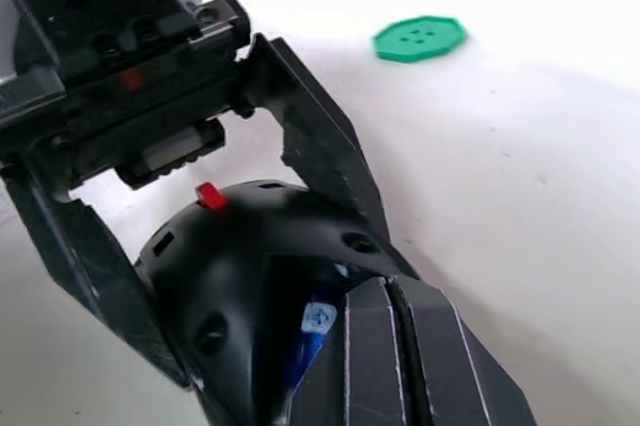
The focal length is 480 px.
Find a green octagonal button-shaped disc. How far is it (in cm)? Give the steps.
Location: (407, 41)
Endpoints: (375, 49), (462, 28)
Size in pixels = sqrt((462 - 375)^2 + (49 - 28)^2) = 89 px
Real size: about 4.6 cm
Depth = focal length * real size / size in pixels = 480 * 4.6 / 89 = 24.8 cm
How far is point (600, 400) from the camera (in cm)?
10.6
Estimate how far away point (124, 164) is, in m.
0.15
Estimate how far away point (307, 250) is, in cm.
11.4
